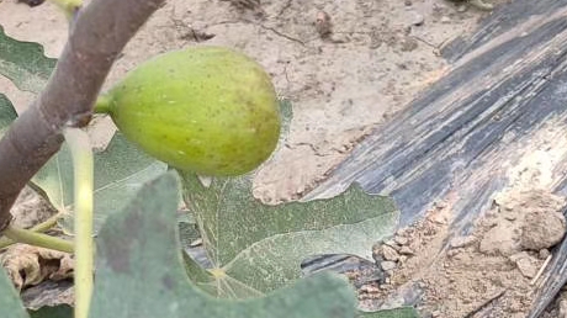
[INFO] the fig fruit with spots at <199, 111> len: 4.9 centimeters
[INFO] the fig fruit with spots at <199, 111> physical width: 3.5 centimeters
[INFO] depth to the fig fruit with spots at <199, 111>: 46.3 centimeters
